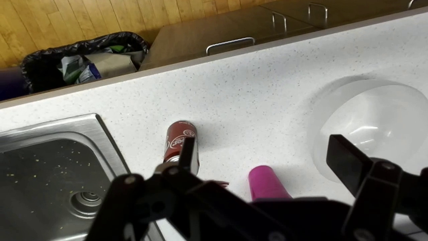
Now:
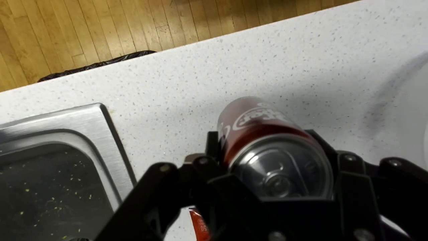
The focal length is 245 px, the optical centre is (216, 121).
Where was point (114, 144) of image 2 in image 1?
[108, 140]
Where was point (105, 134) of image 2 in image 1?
[101, 134]
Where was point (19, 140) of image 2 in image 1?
[34, 138]
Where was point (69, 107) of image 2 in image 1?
[71, 116]
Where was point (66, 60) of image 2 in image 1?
[41, 18]
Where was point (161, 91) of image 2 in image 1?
[141, 105]
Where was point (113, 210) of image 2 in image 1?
[110, 182]
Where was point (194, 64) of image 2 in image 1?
[165, 86]
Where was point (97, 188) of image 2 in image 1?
[97, 168]
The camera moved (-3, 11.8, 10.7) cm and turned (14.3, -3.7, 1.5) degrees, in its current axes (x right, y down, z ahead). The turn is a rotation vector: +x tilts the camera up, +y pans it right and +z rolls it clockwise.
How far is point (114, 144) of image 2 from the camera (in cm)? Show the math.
Match in image 1: (108, 140)
Lens distortion: small
Corrected for the turn = (108, 140) rotated by (-14.3, 3.7, -1.5) degrees = (123, 205)
Shift in y = 205 - 144 = 61 px
Pixels from centre = 205 - 121 = 84 px
Depth = (focal length * move down - pixels from centre * move ahead) / shift = (245 * 11.8 - 84 * 10.7) / 61 = (2891 - 898.8) / 61 = 1992.2 / 61 = 32.7 cm
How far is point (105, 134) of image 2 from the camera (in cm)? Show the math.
Match in image 1: (101, 134)
Lens distortion: small
Corrected for the turn = (101, 134) rotated by (-14.3, 3.7, -1.5) degrees = (116, 199)
Shift in y = 199 - 134 = 65 px
Pixels from centre = 199 - 121 = 78 px
Depth = (focal length * move down - pixels from centre * move ahead) / shift = (245 * 11.8 - 78 * 10.7) / 65 = (2891 - 834.6) / 65 = 2056.4 / 65 = 31.6 cm
